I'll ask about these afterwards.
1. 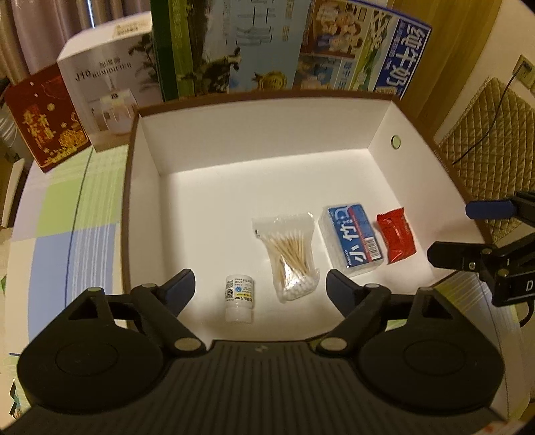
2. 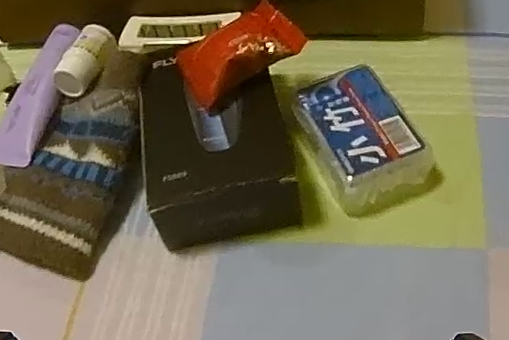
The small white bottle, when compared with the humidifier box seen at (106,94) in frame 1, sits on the right.
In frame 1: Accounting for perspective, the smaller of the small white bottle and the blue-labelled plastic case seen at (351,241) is the small white bottle.
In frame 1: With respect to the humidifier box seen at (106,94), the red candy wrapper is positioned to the right in the frame.
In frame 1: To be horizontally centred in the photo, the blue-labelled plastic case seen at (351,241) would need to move left.
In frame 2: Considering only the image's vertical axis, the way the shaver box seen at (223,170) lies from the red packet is down.
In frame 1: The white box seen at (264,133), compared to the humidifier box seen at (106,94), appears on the right side in the image.
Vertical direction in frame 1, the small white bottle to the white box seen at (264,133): up.
